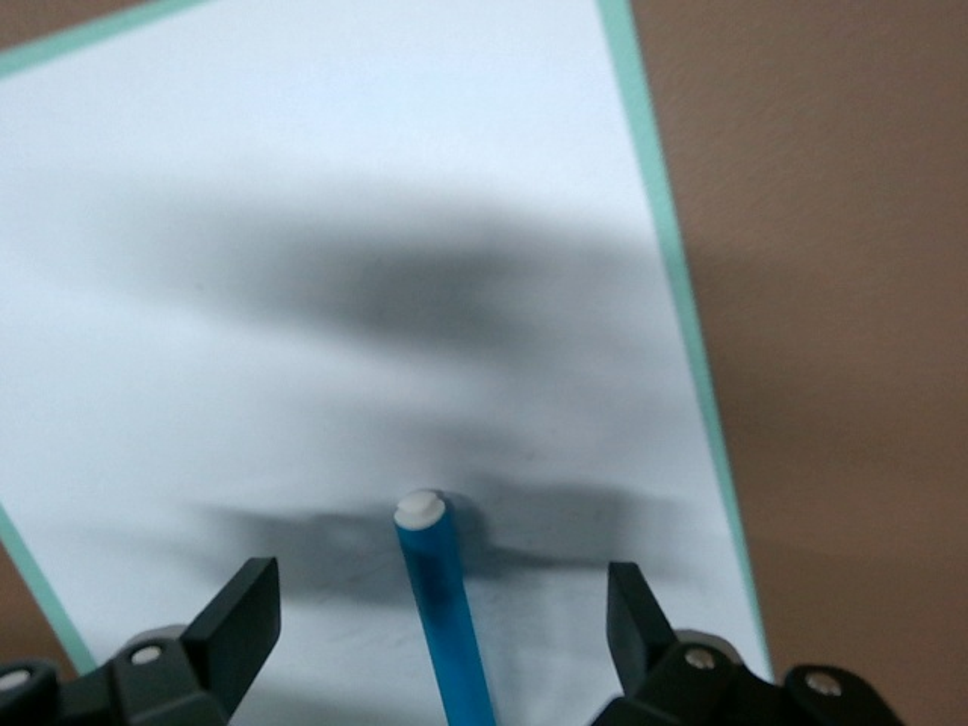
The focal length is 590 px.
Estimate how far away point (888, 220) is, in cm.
16.5
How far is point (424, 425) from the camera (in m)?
0.175
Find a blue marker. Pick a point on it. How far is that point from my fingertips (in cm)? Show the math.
Where the fingertips would meet: at (449, 578), depth ≈ 16.4 cm
Blue marker: at (443, 607), depth ≈ 17.4 cm
Ahead = object depth − fingertip depth = 17.4 − 16.4 = 1.0 cm
Right of the fingertips ≈ -0.2 cm
Down from the fingertips ≈ 1.2 cm
Distance = √(ahead² + right² + down²) = √(1.0² + (-0.2)² + 1.2²) = 1.6 cm
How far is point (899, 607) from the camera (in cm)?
19.5
